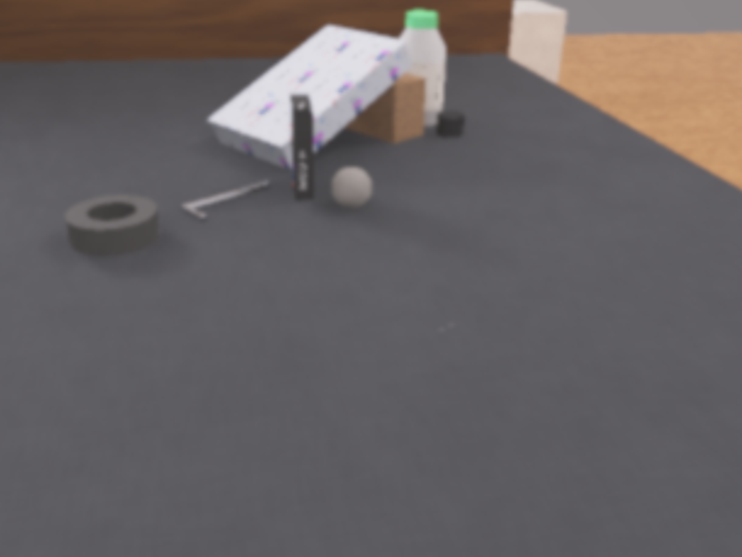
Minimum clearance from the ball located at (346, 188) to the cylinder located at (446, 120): 18 centimetres
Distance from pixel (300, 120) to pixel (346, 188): 6 centimetres
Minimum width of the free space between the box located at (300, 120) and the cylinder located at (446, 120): 17 centimetres
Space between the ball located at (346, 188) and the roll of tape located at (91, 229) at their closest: 13 centimetres
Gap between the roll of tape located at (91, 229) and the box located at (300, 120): 11 centimetres
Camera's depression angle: 28°
